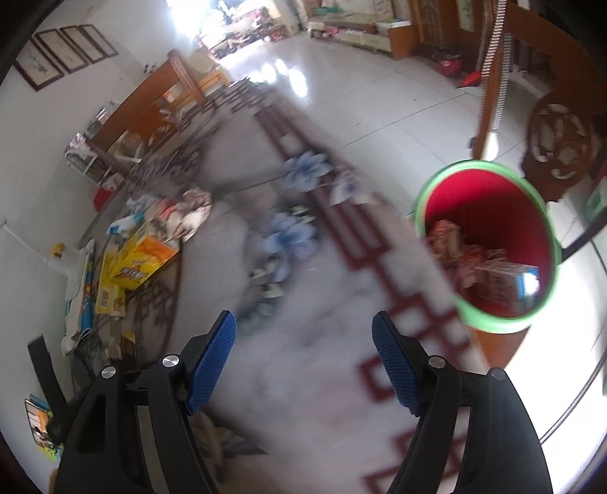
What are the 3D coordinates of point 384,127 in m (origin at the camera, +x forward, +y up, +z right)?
(1.242, 0.804, 0.504)

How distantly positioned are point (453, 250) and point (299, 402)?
29.2 centimetres

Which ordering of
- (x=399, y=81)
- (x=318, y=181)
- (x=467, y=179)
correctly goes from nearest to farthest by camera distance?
(x=318, y=181), (x=467, y=179), (x=399, y=81)

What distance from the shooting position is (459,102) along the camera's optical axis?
3.674 feet

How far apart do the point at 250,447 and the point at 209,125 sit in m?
0.571

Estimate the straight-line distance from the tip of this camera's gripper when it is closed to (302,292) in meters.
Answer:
0.083

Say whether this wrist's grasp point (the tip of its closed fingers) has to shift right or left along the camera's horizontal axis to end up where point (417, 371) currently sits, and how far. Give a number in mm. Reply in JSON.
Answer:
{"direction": "right", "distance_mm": 39}

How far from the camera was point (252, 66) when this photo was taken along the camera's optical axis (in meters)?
2.661

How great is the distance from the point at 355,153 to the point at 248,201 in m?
1.140

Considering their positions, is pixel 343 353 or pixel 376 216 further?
pixel 376 216

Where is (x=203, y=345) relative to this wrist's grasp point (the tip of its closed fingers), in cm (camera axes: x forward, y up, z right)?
(-4.5, 0.0, -4.2)

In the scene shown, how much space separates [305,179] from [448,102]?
1694 millimetres

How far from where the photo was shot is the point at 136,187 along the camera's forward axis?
48.0cm

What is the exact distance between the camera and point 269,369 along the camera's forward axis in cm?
19.5

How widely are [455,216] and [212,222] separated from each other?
16.39 inches

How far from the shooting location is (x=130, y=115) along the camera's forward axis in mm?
469

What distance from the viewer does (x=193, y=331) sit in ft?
0.791

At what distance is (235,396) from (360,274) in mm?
171

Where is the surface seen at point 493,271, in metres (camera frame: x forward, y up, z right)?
(0.242, -0.022, 0.261)

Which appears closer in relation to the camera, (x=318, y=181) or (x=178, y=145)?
(x=318, y=181)

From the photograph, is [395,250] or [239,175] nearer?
[395,250]

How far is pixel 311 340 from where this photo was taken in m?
0.192

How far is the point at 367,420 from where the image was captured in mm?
148

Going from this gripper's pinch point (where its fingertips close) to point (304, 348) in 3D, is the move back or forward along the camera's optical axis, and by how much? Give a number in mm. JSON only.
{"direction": "forward", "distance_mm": 62}

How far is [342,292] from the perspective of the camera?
198 mm

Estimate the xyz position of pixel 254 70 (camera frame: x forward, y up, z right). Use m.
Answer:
(2.500, 2.636, -0.708)

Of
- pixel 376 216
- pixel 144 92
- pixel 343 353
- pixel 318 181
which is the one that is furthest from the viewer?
pixel 144 92
